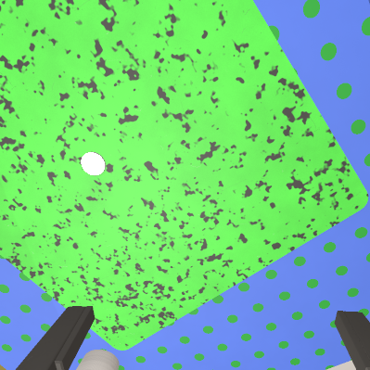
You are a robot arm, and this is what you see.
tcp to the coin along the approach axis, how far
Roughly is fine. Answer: 20 centimeters
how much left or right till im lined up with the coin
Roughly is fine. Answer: 12 centimeters left
